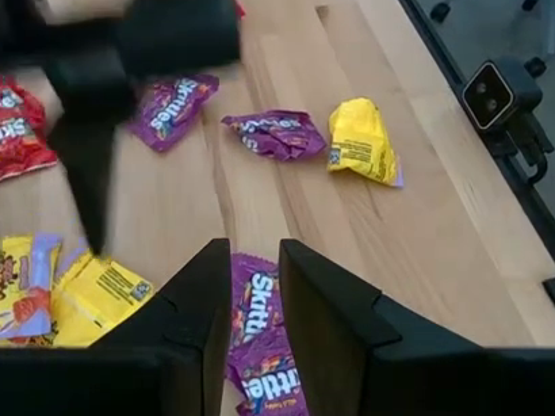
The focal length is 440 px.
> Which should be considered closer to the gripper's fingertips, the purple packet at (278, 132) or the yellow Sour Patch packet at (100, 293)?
the yellow Sour Patch packet
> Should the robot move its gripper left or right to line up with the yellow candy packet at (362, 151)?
right
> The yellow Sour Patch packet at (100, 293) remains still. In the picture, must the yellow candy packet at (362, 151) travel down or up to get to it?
down
